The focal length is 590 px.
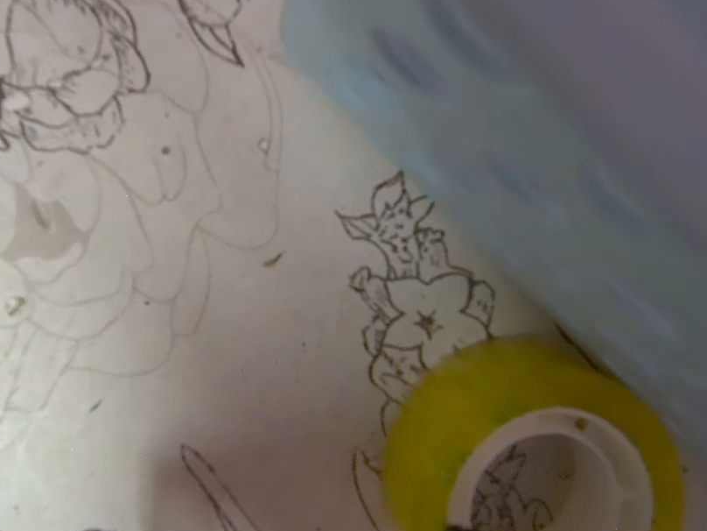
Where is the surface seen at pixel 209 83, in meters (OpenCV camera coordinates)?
(-0.026, -0.030, 0.100)

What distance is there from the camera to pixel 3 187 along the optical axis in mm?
95

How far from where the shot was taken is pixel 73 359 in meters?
0.10

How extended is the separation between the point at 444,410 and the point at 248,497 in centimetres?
4.0

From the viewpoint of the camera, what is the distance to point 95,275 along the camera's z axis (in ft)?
0.33

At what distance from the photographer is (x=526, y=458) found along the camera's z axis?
4.88 inches

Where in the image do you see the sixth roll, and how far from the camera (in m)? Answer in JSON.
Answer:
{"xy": [480, 382], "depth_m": 0.112}

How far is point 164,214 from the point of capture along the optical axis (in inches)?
4.00

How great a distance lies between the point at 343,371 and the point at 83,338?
0.05 metres

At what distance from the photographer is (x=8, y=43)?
0.09m

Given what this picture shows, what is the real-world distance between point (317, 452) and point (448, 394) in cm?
2.7

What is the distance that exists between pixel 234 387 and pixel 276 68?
55 millimetres

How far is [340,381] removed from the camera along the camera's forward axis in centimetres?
11.3

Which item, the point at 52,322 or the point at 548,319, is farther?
the point at 548,319

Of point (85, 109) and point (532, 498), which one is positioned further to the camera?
point (532, 498)

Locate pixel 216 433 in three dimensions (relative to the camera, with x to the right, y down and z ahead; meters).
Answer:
(-0.026, 0.029, 0.109)

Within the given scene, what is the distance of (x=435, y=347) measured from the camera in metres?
0.12
